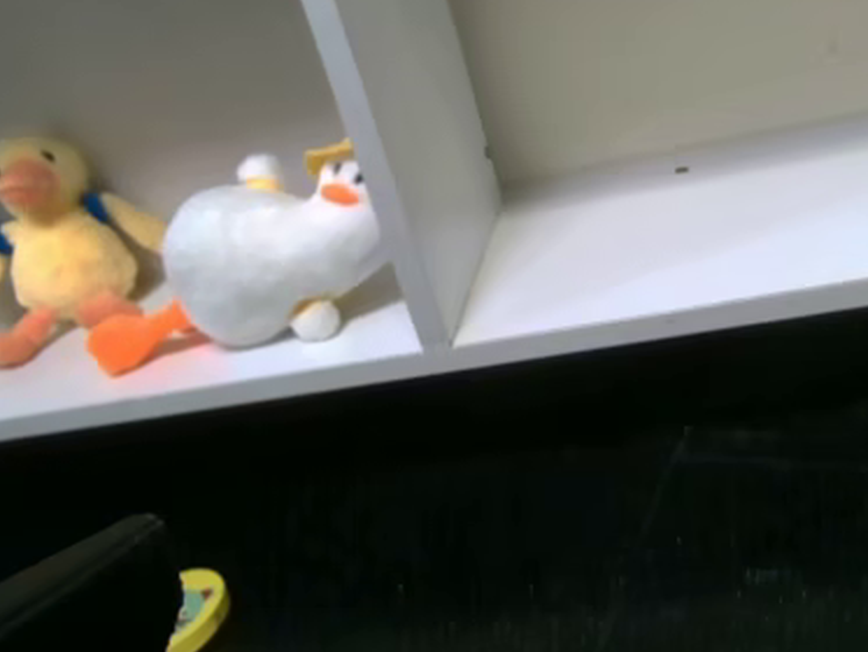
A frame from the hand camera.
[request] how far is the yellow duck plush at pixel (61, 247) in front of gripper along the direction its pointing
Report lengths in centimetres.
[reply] 32 cm.
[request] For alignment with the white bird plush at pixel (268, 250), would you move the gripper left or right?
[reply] Left.
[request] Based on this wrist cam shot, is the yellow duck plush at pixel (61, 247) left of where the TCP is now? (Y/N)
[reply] Y.
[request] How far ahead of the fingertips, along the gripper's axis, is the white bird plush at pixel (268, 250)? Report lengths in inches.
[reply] 9 in.
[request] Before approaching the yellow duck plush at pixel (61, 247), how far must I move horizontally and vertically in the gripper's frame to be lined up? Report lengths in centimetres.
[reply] 28 cm left; 10 cm down.
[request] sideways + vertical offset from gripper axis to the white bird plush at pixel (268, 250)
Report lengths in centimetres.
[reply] 13 cm left; 7 cm down.
